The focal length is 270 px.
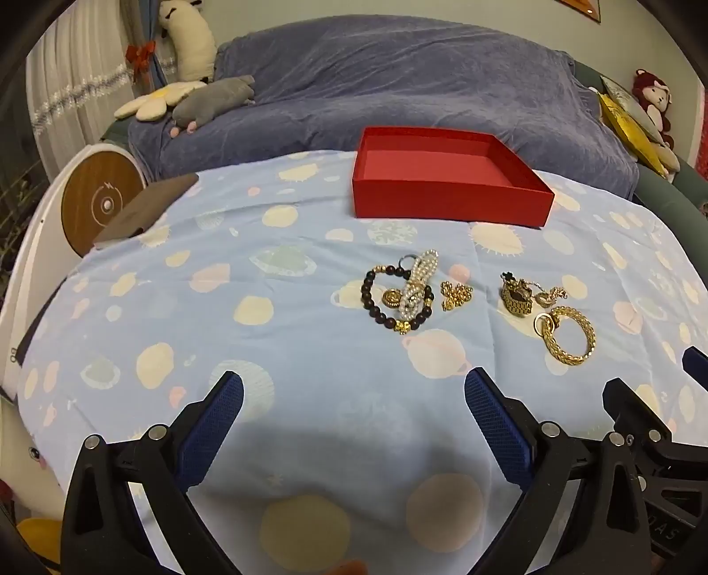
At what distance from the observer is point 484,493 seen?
11.6cm

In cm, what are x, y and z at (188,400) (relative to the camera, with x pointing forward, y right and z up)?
(16.4, -12.2, -7.6)

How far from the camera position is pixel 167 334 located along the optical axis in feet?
0.671

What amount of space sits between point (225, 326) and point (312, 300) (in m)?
0.076

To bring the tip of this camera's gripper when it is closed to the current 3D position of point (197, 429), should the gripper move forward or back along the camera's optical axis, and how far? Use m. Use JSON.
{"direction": "back", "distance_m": 0.062}

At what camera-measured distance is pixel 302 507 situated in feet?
0.391

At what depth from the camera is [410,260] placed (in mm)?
250

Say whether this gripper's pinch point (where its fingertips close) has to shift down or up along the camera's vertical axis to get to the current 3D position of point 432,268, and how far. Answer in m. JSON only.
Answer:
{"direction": "up", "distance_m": 0.059}

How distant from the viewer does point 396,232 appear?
0.280m

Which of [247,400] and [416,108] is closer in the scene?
[247,400]

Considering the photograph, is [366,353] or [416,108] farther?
[416,108]

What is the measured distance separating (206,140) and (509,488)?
119.3cm

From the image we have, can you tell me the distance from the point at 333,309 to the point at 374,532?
0.532 feet

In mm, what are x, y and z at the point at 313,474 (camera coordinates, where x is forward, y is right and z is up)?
(134, -25, -102)

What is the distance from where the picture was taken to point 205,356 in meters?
0.189

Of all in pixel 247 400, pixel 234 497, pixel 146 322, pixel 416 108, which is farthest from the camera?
pixel 416 108

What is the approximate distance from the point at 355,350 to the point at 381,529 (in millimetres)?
122

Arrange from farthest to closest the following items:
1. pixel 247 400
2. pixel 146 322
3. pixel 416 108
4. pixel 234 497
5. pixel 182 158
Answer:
pixel 182 158, pixel 416 108, pixel 146 322, pixel 247 400, pixel 234 497

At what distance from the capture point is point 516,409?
0.076 meters

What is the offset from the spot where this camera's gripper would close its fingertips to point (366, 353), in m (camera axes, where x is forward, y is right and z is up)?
(0.058, 0.008, -0.004)

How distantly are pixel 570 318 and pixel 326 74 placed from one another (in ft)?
4.327

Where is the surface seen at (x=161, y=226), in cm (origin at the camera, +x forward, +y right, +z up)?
(34.0, -30.4, 11.1)

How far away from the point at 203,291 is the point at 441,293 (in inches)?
8.67

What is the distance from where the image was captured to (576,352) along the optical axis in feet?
0.562

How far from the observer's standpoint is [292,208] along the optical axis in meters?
0.324

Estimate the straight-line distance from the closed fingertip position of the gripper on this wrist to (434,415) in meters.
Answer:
0.067

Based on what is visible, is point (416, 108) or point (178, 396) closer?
point (178, 396)
